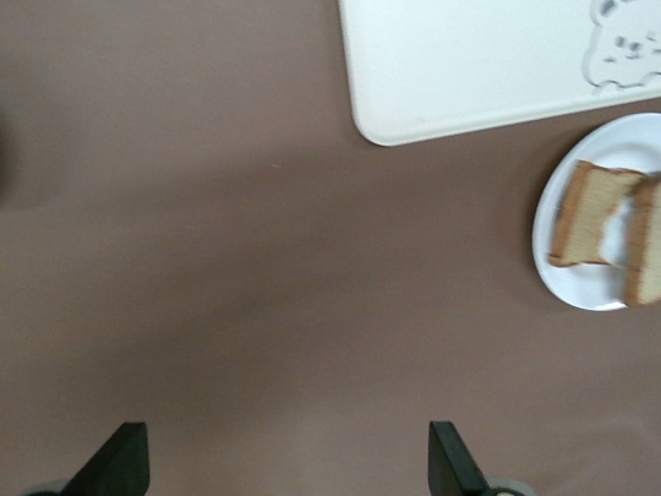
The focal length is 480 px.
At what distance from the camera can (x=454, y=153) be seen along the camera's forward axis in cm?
48.9

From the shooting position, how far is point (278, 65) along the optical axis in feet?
1.399

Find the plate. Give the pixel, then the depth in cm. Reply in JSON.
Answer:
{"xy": [623, 212], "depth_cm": 52.1}

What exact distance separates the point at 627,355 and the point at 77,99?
70.6cm

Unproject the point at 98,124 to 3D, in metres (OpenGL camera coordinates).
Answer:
(-0.204, 0.109, -0.410)

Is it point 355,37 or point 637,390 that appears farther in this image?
point 637,390

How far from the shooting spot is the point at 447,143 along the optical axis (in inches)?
19.04

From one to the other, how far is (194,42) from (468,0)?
253 mm

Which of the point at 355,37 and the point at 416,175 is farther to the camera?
the point at 416,175

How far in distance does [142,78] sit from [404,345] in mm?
388

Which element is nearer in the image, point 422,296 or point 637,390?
point 422,296

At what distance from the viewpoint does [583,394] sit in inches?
25.05

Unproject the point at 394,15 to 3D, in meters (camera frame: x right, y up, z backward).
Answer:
(0.058, 0.211, -0.432)

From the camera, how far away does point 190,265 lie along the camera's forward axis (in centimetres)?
46.8

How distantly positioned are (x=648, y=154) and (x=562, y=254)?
0.488 feet

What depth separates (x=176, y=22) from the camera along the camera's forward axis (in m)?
0.399

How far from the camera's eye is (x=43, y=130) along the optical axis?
403 millimetres

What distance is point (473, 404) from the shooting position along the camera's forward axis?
60.2 cm
